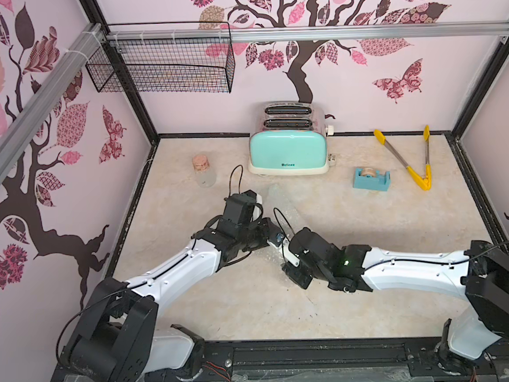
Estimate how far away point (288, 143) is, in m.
1.009
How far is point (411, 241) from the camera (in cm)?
96.6
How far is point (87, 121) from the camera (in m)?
0.873
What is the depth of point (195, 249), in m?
0.581
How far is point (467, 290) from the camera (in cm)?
44.3
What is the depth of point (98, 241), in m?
0.934
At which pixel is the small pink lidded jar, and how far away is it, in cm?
(205, 177), 106.8 cm
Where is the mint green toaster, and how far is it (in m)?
(292, 139), 0.991 m
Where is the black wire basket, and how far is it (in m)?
(123, 61), 1.004 m
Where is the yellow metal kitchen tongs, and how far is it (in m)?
(425, 182), 1.062 m
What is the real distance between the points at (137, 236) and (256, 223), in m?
0.421
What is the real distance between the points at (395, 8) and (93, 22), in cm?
84.5
